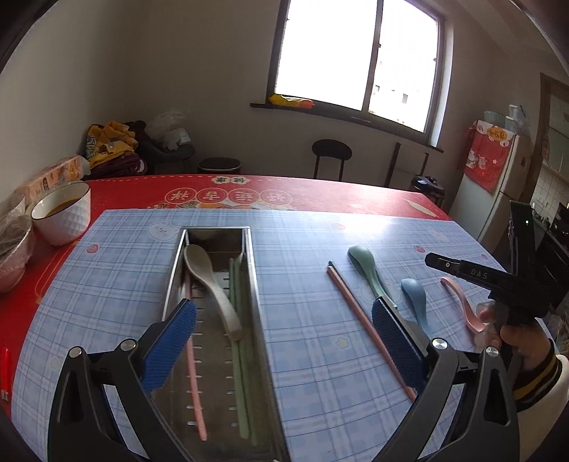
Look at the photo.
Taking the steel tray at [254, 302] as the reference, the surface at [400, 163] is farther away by 47.7 inches.
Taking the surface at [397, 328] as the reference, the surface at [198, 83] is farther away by 33.0 inches.
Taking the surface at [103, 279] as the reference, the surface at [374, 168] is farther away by 46.5 inches.
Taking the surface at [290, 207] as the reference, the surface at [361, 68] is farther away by 25.5 inches.
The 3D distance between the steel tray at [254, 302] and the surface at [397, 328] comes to 5.5 inches.
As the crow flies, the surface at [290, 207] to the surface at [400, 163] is 54.1 inches.
